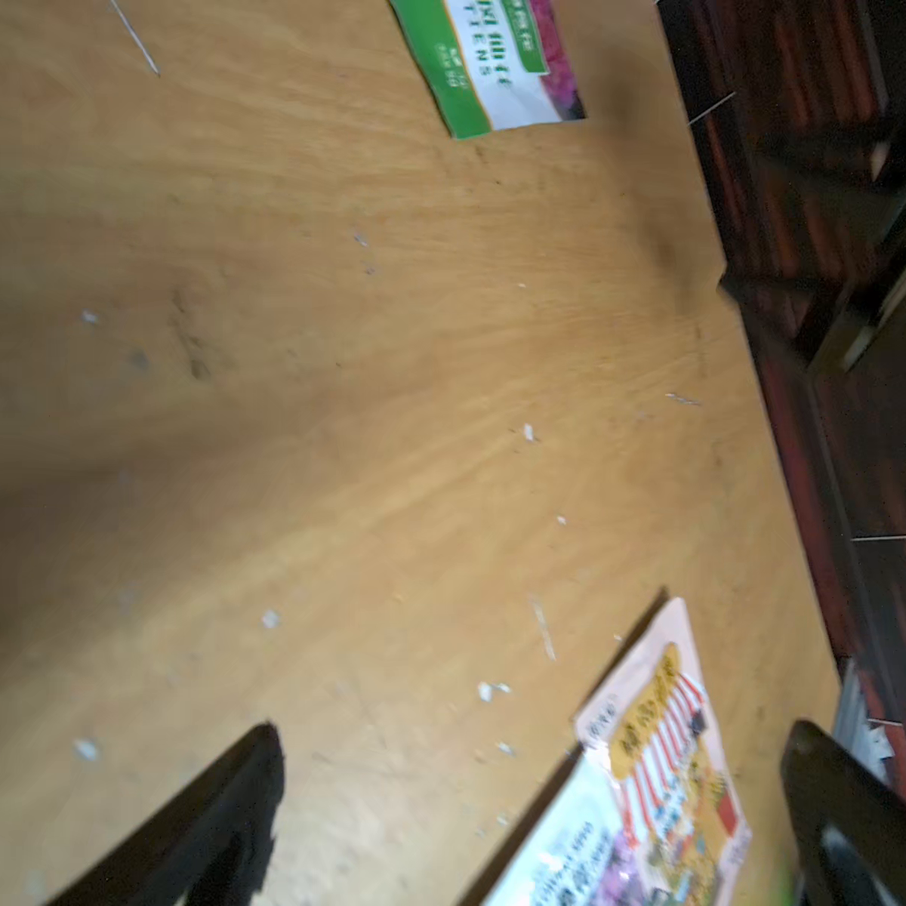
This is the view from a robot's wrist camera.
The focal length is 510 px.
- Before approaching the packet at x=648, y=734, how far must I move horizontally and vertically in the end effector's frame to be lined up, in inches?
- Go 2.7 in right and 6.6 in down.
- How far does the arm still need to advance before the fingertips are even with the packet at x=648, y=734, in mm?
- It's 125 mm.
